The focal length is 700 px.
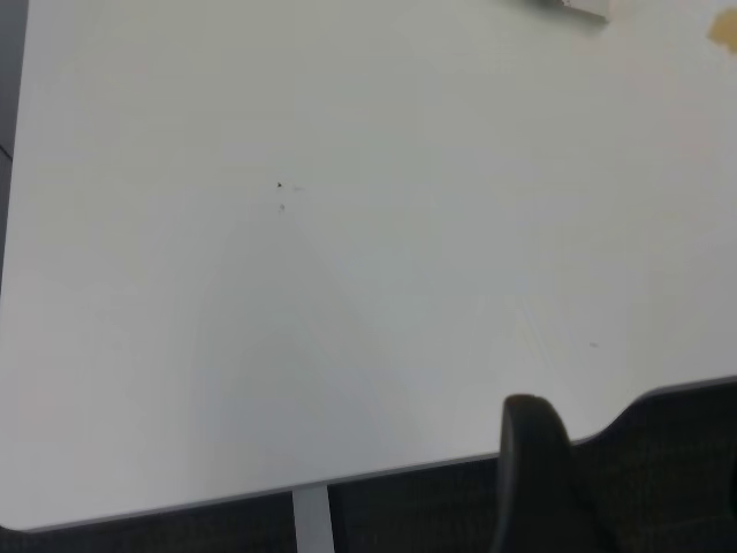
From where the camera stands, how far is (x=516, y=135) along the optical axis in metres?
0.561

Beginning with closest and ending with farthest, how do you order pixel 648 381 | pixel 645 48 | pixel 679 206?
1. pixel 648 381
2. pixel 679 206
3. pixel 645 48

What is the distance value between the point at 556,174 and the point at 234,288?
0.259 meters

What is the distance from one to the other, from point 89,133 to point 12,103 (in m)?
0.091

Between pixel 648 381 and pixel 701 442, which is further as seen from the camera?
pixel 701 442

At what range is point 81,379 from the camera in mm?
494

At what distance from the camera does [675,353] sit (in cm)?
47.8

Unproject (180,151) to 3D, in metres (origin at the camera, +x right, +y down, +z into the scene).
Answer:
(-0.159, -0.108, 0.573)

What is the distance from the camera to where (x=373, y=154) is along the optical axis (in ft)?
1.841

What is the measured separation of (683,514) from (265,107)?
103.1 centimetres

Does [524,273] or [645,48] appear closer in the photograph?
[524,273]

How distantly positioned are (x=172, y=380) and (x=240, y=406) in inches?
2.07

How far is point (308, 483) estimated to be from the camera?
0.456 metres

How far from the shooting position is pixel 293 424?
47.1cm

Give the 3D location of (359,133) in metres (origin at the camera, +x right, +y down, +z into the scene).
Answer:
(-0.013, -0.123, 0.571)

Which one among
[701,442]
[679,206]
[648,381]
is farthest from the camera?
[701,442]

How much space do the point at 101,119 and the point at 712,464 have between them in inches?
44.72

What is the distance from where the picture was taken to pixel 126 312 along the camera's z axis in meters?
0.514

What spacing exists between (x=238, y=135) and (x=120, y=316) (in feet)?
0.572

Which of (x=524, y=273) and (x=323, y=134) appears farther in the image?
(x=323, y=134)

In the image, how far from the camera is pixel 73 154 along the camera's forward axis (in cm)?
57.8

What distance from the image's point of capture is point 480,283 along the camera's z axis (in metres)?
0.507

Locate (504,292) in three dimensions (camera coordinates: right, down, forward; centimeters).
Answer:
(9.2, 0.5, 50.4)
